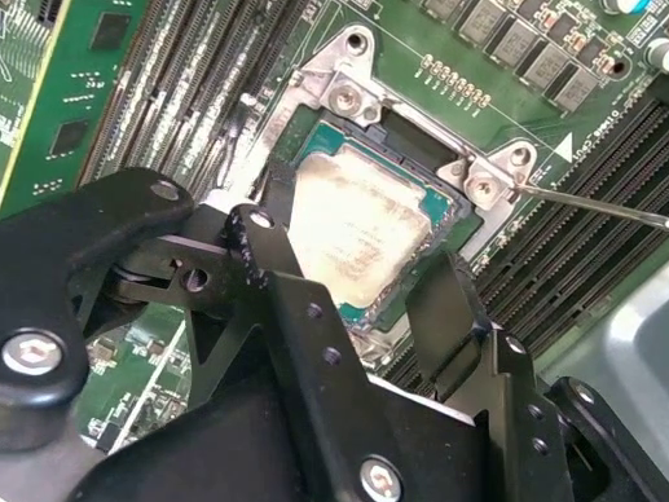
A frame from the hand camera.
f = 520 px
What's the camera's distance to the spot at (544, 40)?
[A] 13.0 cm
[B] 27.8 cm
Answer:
A
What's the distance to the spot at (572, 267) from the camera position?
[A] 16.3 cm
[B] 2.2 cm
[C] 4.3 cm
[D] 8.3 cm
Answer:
A
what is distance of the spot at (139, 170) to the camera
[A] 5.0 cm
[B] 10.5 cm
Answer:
B
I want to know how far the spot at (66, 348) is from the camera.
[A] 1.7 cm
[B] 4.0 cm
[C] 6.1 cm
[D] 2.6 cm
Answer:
C
